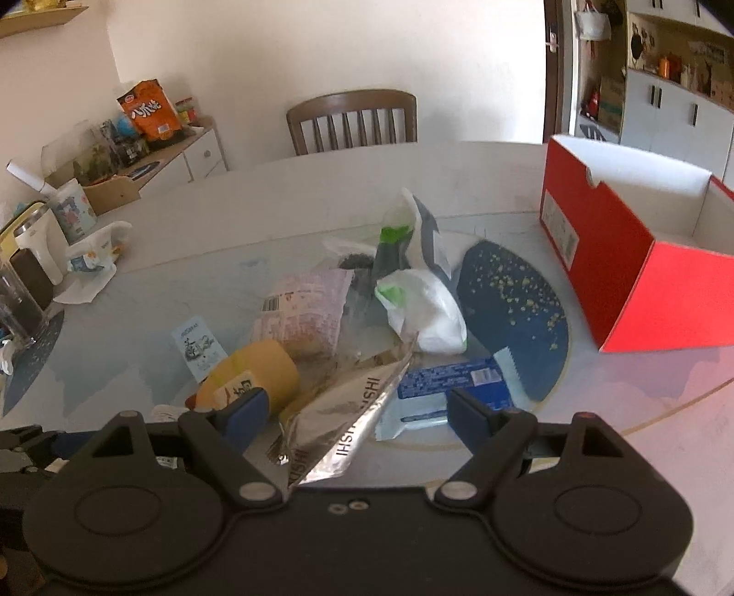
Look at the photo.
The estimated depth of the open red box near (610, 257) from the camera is 8 in.
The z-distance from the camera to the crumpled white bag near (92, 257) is 15 in.
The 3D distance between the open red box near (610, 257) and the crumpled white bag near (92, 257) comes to 24 in.
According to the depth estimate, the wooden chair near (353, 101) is 40 in from the camera.
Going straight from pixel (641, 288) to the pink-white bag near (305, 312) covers 9 in.
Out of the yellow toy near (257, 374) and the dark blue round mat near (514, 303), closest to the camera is the yellow toy.
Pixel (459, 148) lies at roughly 22 in from the camera.
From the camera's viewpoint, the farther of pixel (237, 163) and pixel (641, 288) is pixel (237, 163).
